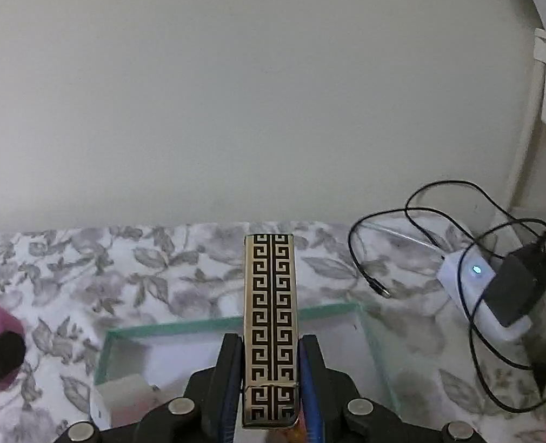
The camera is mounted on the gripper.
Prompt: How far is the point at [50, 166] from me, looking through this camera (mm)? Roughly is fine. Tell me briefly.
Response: Around 428 millimeters.

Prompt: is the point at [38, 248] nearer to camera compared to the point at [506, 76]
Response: No

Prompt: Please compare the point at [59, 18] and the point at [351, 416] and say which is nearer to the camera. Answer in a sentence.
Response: The point at [351, 416] is in front.

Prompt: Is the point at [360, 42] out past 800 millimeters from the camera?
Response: No

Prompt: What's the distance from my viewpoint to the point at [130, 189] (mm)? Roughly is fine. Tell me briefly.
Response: About 447 millimeters from the camera.

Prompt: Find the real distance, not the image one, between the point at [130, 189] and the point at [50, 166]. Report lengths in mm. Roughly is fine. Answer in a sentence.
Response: The distance is about 147 millimeters.

